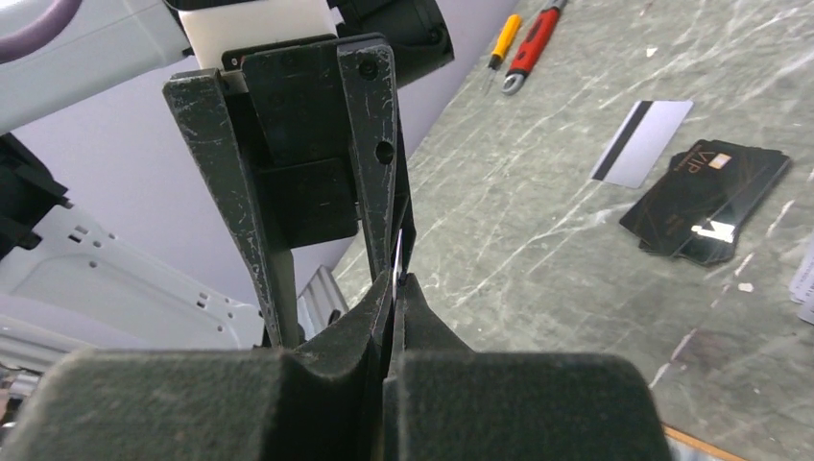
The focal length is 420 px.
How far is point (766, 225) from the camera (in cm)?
25.7
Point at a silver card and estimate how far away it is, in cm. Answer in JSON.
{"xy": [641, 130], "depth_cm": 36.4}
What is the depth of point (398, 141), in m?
0.178
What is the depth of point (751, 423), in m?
0.218
